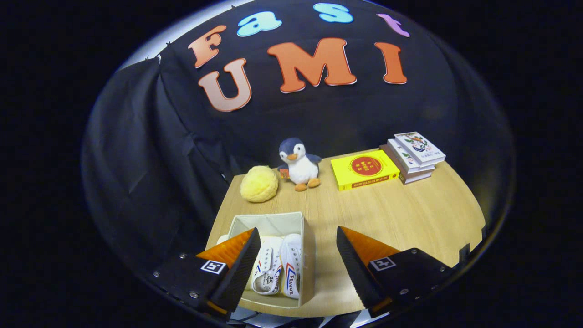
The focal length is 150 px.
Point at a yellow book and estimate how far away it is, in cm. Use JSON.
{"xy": [364, 170], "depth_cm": 54.8}
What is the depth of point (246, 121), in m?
0.742
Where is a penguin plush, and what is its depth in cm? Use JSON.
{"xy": [299, 165], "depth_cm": 56.6}
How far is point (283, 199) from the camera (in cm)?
58.0
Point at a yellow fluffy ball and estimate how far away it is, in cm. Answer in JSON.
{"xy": [258, 183], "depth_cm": 54.9}
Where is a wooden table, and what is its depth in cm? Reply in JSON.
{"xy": [391, 214], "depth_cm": 39.4}
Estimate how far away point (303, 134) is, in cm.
76.0
